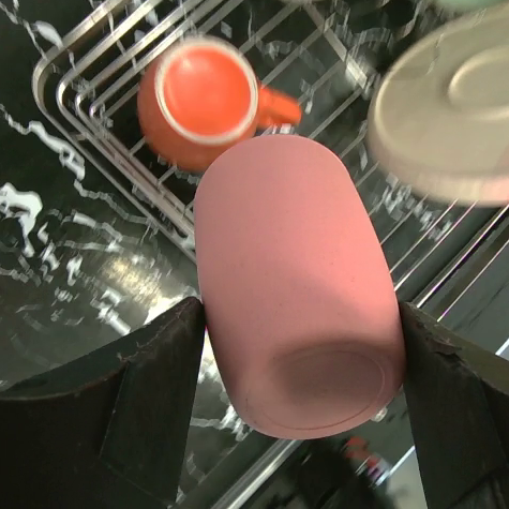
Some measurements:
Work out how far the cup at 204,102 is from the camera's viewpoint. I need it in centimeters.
23.6cm
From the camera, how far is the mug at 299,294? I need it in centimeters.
11.5cm
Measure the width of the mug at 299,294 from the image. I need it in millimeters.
60mm
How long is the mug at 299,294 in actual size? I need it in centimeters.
11.0cm
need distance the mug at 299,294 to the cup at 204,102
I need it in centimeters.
16.5cm
